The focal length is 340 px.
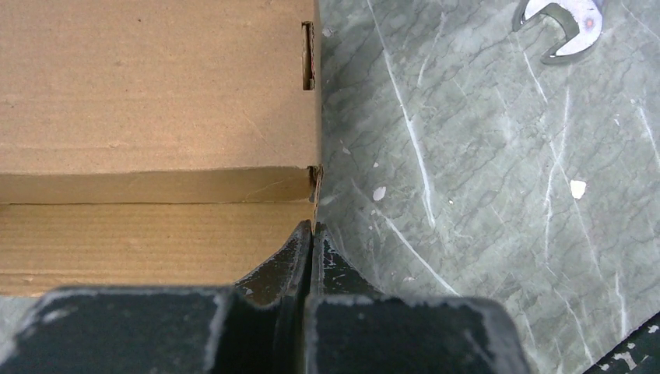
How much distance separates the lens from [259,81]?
0.128 meters

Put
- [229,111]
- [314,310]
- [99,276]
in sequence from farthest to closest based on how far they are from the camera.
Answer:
[99,276]
[229,111]
[314,310]

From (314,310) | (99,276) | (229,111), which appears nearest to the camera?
(314,310)

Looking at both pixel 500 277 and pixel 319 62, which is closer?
pixel 319 62

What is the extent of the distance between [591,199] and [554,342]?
7.7 centimetres

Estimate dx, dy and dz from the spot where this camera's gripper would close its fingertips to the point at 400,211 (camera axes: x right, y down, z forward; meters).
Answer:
(0.044, -0.006, 0.028)

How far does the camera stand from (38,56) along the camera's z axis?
0.128 m

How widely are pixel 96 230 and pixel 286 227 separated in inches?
3.62

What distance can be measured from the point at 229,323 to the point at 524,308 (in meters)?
0.182

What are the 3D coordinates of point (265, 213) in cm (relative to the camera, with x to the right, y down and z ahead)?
(-3.2, 1.2, 16.6)

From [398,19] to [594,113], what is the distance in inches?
4.73

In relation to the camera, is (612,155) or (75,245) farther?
(612,155)

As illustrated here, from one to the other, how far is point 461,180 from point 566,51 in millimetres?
90

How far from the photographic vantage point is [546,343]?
169mm

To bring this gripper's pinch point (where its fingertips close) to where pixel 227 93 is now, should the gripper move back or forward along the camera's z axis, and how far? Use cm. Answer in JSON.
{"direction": "back", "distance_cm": 2.3}

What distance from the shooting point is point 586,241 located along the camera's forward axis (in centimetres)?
17.5

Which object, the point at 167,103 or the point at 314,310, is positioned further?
the point at 167,103

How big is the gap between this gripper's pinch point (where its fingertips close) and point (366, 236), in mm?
37

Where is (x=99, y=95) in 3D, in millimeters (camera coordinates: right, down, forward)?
(-87, -35, 126)

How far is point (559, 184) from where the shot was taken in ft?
0.585

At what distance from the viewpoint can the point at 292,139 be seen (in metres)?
0.124

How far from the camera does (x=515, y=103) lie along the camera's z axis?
0.602 ft

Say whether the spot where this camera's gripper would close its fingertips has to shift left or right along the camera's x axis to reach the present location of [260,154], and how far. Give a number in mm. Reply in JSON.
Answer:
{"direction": "left", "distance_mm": 19}

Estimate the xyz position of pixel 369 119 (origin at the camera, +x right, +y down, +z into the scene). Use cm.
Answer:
(2.2, -3.8, 18.2)

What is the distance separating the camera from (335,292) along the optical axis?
7.4 centimetres

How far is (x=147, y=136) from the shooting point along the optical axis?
12.3 cm

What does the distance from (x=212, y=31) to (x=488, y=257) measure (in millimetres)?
167
